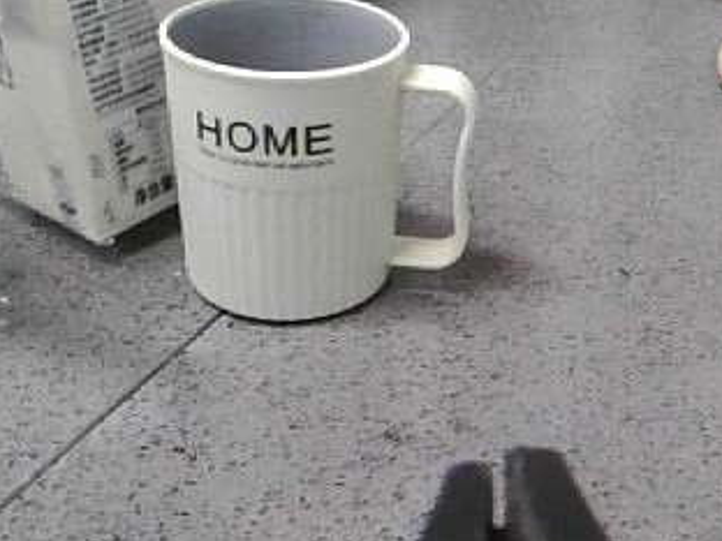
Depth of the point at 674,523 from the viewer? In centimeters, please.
33
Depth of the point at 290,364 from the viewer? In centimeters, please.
39
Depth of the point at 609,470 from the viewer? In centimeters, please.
34
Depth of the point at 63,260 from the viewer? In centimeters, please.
44
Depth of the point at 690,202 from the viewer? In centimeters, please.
49
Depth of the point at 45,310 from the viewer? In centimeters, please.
41
